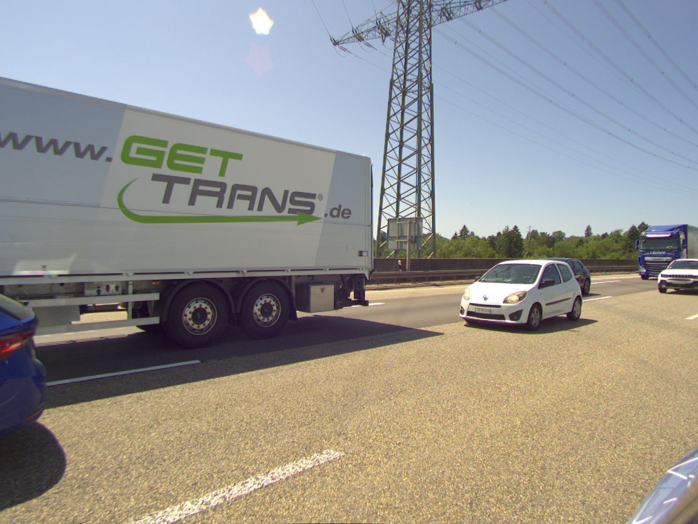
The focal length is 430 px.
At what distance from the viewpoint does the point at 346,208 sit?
915cm

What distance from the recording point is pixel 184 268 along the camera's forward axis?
680 cm

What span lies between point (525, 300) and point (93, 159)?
8.19 meters

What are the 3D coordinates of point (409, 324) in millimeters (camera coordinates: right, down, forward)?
(1338, 1344, 9736)

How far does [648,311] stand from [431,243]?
51.0 metres

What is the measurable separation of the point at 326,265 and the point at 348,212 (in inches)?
48.7

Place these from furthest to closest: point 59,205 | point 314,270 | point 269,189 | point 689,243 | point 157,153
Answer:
point 689,243 → point 314,270 → point 269,189 → point 157,153 → point 59,205

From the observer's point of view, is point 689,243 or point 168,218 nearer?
point 168,218

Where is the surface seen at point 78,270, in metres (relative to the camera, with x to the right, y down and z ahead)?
(-3.71, 0.11, 5.80)

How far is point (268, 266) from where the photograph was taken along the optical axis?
7.86m

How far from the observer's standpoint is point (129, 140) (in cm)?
624

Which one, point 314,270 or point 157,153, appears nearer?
point 157,153

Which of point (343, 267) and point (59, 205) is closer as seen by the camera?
point (59, 205)

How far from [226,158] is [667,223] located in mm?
36264

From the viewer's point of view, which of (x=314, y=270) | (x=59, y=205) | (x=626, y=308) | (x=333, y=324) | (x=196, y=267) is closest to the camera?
(x=59, y=205)

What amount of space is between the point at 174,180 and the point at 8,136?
210cm

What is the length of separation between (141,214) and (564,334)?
26.1 ft

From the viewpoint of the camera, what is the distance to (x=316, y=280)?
9.46m

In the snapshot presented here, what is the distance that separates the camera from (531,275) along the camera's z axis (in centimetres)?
1003

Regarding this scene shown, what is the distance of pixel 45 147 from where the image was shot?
18.2 ft

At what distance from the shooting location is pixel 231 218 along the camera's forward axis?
289 inches

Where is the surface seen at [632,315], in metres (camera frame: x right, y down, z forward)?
(7.59, 1.37, 11.91)

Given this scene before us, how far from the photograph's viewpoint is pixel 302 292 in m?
8.88
